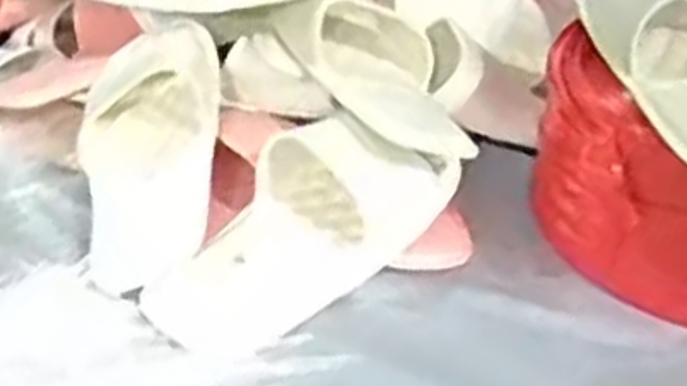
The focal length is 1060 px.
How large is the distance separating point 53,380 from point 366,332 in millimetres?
186

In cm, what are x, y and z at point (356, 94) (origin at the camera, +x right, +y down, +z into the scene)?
(0.9, -7.0, 76.7)

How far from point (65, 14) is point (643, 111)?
519 mm

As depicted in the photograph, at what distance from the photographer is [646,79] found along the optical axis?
67.5 cm

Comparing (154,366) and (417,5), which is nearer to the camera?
(154,366)

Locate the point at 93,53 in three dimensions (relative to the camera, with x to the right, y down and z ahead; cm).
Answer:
(-20.9, -11.7, 88.6)

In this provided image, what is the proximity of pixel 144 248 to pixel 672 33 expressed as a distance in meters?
0.372

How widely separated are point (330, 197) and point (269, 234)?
0.048 m

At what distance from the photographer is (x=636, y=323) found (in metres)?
0.653

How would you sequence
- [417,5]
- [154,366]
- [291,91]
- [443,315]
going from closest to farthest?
[154,366], [443,315], [291,91], [417,5]

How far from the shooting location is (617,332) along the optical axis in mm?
647

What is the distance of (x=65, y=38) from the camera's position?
0.939 metres

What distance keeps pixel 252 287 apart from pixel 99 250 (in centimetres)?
10.7

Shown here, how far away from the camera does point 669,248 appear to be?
666 mm

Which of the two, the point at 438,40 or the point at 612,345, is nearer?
the point at 612,345

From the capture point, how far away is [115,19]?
0.896 meters

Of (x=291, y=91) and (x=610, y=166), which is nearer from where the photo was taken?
(x=610, y=166)

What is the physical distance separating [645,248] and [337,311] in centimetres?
19.8

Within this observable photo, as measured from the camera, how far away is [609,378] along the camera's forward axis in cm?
61.3

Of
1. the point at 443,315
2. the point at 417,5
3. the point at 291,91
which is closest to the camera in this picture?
the point at 443,315

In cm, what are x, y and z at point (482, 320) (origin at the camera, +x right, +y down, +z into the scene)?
(8.6, 7.9, 66.1)

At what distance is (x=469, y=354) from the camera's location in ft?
2.094

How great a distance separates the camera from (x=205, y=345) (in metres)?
0.617
